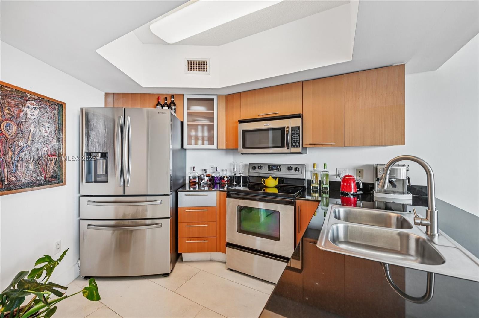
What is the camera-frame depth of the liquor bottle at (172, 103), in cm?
228.0
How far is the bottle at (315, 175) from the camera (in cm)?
219.0
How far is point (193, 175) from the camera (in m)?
2.722
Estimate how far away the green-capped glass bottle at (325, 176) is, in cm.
214.0
